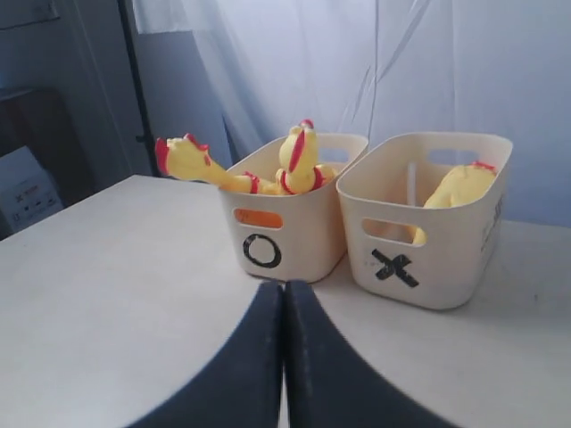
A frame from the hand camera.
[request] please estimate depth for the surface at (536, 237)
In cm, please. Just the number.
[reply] 63.9
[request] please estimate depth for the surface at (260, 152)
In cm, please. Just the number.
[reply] 72.5
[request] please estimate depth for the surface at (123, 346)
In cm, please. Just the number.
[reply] 56.8
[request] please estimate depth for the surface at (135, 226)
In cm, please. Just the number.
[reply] 90.5
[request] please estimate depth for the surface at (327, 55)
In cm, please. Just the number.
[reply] 89.6
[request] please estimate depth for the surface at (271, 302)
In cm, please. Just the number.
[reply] 10.1
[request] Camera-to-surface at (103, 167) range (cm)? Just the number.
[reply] 198.5
